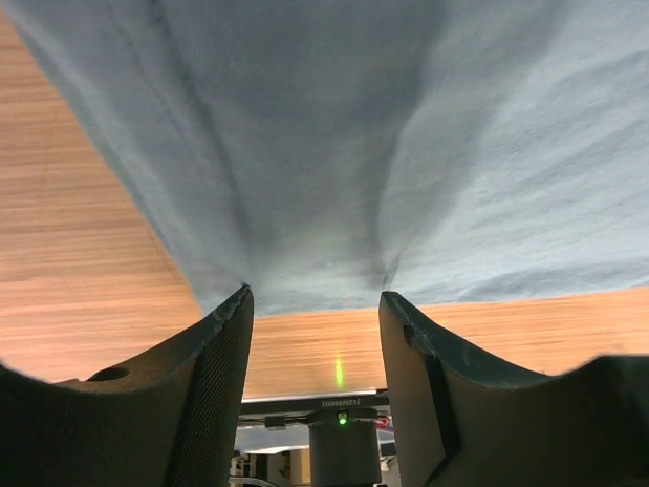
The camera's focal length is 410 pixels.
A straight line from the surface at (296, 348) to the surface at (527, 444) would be 7.3 inches long.
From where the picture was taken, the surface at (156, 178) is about 3.8 inches away.
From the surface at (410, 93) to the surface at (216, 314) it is 3.0 inches.
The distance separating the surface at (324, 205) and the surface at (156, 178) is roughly 1.7 inches.
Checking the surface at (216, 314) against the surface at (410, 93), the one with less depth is the surface at (410, 93).
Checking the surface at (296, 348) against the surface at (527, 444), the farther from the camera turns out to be the surface at (296, 348).
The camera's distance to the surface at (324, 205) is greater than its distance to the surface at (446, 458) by 1.5 inches.
